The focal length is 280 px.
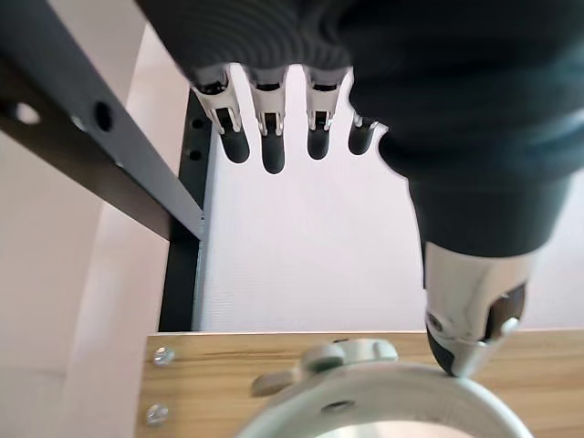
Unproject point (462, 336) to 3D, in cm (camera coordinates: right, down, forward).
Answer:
(4.7, 3.2, 7.9)

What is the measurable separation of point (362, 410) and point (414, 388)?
2.4 cm

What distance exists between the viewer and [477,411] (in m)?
0.108

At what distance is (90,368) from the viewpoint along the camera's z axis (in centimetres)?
17.1

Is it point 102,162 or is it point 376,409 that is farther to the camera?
point 376,409

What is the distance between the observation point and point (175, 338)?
0.145m

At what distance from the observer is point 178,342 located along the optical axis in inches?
5.66

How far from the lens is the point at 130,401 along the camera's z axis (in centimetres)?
16.3

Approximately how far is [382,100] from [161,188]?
3.96 inches

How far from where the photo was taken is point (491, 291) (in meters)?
0.065

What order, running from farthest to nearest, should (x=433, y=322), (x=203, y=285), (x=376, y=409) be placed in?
(x=203, y=285), (x=376, y=409), (x=433, y=322)

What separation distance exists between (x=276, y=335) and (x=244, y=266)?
0.056 metres

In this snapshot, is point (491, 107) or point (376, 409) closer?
point (491, 107)

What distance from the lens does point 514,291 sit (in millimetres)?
65

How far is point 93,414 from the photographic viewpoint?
16.1 centimetres

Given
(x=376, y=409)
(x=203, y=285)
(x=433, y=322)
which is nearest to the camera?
(x=433, y=322)

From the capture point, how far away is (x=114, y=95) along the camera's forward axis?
79mm

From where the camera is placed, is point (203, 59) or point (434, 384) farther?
point (434, 384)

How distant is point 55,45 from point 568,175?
94 millimetres

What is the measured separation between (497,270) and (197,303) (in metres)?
0.163

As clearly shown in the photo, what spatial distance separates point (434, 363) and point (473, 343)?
3.64 inches

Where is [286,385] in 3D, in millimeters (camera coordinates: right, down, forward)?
(-6, 74, 127)

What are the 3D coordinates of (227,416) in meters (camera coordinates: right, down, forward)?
(-0.034, 0.090, 0.130)
